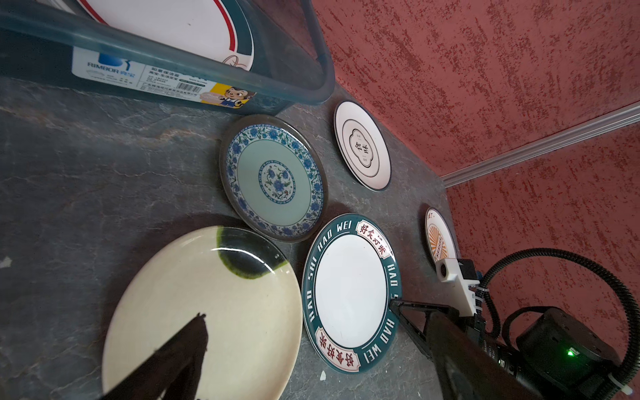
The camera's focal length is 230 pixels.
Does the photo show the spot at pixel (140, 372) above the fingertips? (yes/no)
No
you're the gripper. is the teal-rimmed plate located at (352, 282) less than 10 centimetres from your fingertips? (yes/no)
No
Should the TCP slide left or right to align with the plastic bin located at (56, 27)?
left
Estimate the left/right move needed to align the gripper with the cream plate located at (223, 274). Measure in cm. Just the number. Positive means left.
8.3
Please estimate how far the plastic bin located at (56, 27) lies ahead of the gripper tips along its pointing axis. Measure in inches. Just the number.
2.8
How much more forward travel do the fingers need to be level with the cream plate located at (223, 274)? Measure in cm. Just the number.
9.3
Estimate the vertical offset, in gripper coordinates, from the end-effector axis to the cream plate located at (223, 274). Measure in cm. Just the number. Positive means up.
-6.0
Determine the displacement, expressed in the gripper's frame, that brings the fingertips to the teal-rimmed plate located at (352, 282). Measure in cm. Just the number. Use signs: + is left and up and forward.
(-5.1, -15.3, 17.2)
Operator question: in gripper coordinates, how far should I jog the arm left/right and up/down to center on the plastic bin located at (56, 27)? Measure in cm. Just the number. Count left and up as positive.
(12.5, 10.8)
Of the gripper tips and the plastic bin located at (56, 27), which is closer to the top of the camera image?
The plastic bin located at (56, 27)
